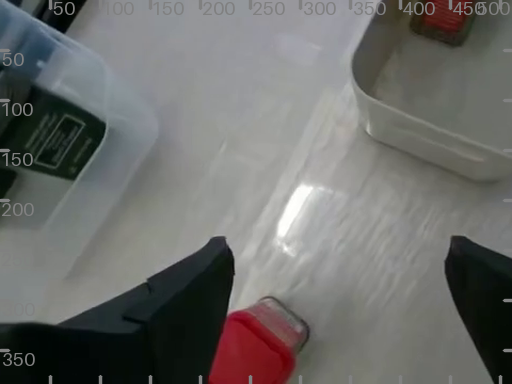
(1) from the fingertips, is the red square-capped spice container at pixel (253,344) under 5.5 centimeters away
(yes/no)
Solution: No.
